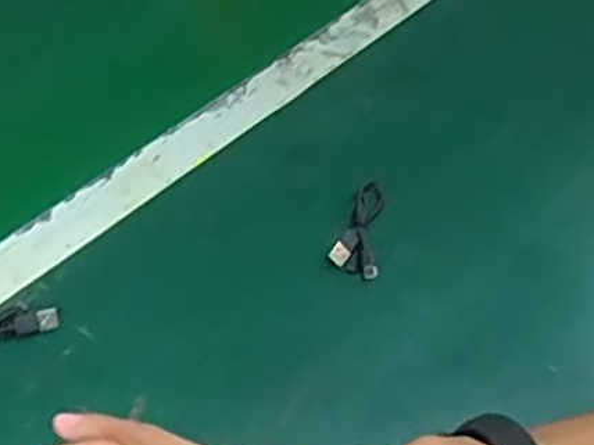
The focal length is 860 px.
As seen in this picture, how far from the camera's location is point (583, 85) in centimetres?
68.8

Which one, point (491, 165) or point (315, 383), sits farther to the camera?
point (491, 165)

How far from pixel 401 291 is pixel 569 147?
18.0cm

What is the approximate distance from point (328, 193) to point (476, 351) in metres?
0.154

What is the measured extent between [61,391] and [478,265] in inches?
11.11

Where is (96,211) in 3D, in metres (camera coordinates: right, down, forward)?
(-0.140, -0.008, 0.594)

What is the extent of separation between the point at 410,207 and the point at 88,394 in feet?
0.832

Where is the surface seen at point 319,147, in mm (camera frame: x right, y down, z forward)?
(17, -55, 633)

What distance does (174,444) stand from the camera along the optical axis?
0.345 m

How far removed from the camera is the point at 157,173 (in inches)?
24.37

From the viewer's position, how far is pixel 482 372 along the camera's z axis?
1.800 ft

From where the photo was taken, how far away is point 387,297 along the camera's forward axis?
1.862 ft

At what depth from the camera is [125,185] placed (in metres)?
0.612

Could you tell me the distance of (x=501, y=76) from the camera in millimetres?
699

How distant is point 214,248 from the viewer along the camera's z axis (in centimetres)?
57.8

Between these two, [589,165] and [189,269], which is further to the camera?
[589,165]

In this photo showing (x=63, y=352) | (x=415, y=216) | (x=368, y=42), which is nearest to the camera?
(x=63, y=352)

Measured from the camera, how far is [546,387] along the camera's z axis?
55.0 cm

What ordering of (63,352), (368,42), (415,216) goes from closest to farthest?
(63,352)
(415,216)
(368,42)

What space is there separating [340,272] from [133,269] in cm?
13.8

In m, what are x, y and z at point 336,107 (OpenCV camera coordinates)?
(0.030, -0.087, 0.656)

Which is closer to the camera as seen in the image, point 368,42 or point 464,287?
point 464,287

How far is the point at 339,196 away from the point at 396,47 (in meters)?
0.175
